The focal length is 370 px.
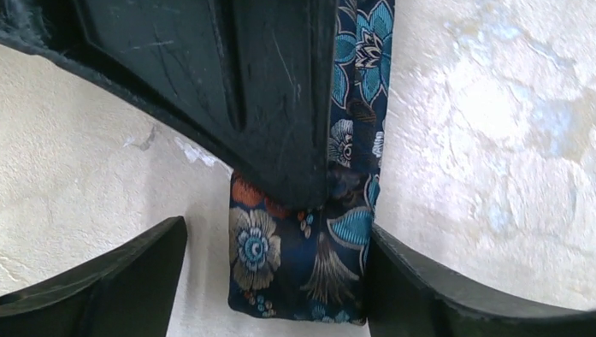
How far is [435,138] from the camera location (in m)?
0.158

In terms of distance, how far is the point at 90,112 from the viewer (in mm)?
157

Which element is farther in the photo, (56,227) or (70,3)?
(56,227)

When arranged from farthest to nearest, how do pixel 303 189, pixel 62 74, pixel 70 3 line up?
pixel 62 74
pixel 303 189
pixel 70 3

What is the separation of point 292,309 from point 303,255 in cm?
1.8

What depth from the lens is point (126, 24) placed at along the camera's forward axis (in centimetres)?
7.9

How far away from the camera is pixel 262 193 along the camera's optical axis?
0.113 metres

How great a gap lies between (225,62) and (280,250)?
5.9cm

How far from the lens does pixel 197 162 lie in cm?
15.7

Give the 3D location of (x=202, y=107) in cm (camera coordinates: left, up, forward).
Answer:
(2.4, 1.5, 9.1)

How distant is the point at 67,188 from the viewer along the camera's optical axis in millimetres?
157

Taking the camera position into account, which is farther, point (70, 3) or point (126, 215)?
point (126, 215)

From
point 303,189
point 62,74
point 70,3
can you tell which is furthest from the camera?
point 62,74

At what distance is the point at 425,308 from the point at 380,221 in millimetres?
83

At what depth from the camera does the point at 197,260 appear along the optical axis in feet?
0.520

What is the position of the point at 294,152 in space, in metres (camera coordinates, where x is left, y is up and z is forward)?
(0.001, 0.004, 0.097)

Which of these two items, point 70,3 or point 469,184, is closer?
point 70,3

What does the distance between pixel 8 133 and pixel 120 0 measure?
122 mm

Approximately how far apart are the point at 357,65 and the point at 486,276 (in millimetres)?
108

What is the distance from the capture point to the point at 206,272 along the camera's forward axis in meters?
0.159

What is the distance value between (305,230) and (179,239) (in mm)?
54

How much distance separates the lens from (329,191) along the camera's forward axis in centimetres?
11.4

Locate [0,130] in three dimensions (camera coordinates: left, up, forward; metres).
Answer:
(0.131, 0.017, 0.156)
